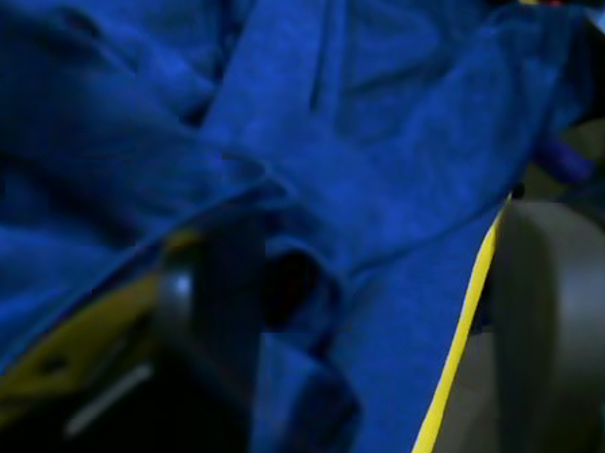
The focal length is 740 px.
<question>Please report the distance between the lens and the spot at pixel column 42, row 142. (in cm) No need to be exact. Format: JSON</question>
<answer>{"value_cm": 17}</answer>
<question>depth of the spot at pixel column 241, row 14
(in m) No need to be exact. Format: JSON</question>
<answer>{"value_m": 0.23}</answer>
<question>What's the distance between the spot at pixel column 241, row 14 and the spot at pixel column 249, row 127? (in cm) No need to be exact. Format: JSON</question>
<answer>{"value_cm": 4}</answer>
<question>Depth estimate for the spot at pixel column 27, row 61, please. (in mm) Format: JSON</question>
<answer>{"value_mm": 171}</answer>
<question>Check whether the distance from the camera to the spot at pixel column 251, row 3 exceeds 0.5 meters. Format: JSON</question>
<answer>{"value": false}</answer>
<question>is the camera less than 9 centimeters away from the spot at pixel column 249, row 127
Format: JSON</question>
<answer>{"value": false}</answer>
